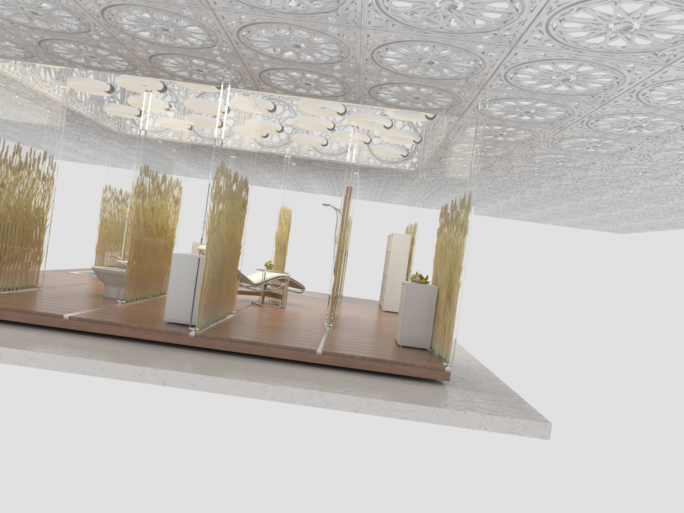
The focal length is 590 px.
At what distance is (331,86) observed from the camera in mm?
6623

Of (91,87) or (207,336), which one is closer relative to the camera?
(207,336)

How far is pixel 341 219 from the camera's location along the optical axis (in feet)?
26.0

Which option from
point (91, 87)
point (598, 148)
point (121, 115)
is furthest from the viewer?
point (121, 115)

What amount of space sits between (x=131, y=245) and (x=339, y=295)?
546 cm

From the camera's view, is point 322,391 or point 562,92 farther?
point 562,92

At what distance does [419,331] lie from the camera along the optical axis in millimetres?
6691

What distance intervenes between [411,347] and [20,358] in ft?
13.0

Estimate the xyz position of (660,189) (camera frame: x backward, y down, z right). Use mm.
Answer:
(-10285, -1166, 5526)

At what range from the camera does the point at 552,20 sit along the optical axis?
13.8 feet

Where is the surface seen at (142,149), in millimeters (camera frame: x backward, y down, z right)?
(-7241, -1302, -2437)

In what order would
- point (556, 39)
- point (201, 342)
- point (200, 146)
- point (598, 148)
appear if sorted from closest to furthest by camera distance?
1. point (556, 39)
2. point (201, 342)
3. point (598, 148)
4. point (200, 146)

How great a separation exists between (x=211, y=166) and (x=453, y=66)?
2479 mm

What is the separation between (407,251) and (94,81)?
5934 mm

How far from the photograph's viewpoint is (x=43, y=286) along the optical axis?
311 inches

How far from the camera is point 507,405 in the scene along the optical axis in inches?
204

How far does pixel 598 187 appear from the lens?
10901 mm

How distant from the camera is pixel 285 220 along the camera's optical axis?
11.4 meters

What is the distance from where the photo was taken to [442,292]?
6.38 metres

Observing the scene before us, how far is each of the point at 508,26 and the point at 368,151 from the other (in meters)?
7.74

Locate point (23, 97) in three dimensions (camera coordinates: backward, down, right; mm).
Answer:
(-6653, -1789, -3575)

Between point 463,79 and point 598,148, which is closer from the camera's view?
point 463,79

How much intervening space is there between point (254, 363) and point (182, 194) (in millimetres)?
4130
